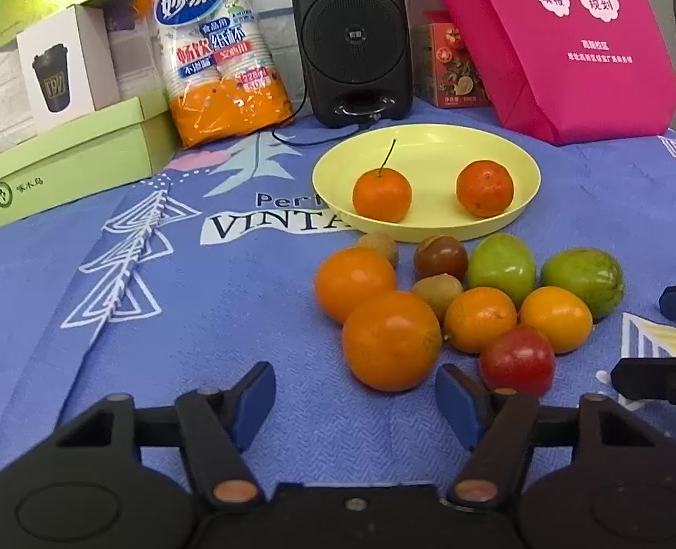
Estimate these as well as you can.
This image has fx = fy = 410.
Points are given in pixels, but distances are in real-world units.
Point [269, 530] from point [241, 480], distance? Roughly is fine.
~14 millimeters

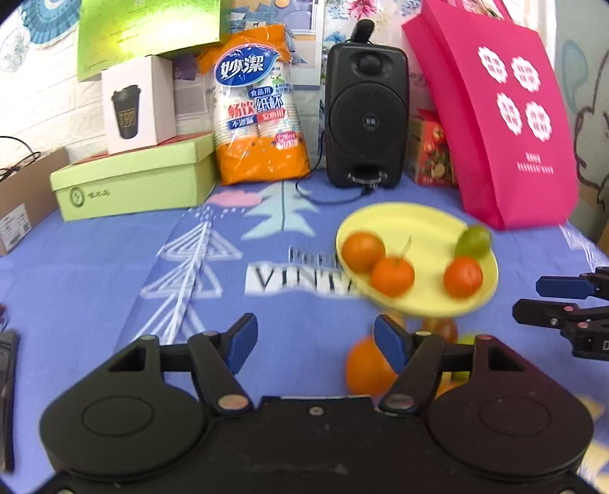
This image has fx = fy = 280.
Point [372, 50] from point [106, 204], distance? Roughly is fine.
~464 millimeters

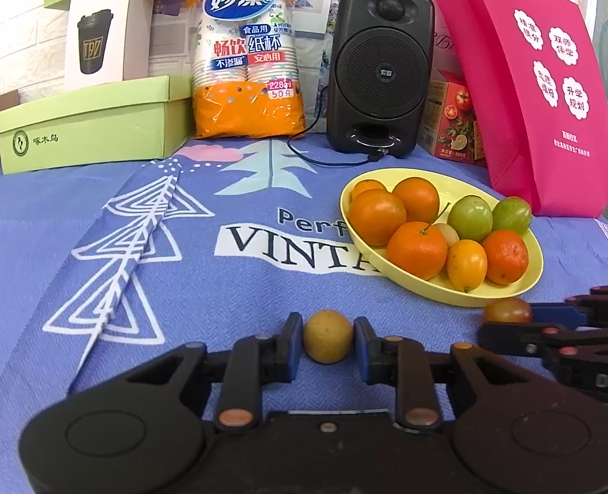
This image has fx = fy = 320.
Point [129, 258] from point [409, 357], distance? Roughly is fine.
~176 millimeters

